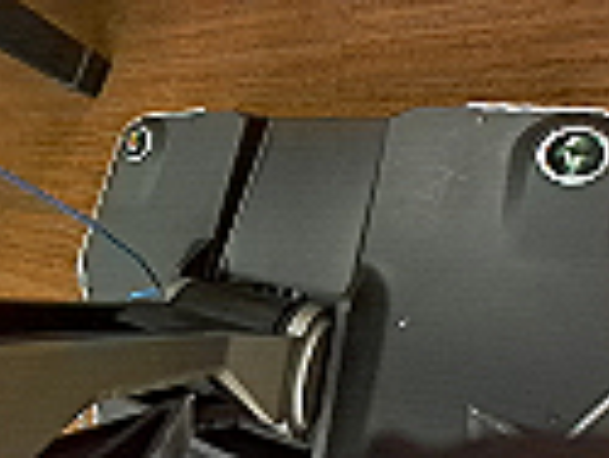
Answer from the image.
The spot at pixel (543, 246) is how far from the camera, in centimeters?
about 42.2 centimeters

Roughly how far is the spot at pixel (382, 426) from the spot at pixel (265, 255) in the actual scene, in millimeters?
about 234 millimeters

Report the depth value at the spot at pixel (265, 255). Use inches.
about 21.6 inches

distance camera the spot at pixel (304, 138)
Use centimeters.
about 60.0 centimeters

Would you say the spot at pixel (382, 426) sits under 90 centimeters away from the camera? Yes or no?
yes

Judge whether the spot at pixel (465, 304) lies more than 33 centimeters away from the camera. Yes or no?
yes

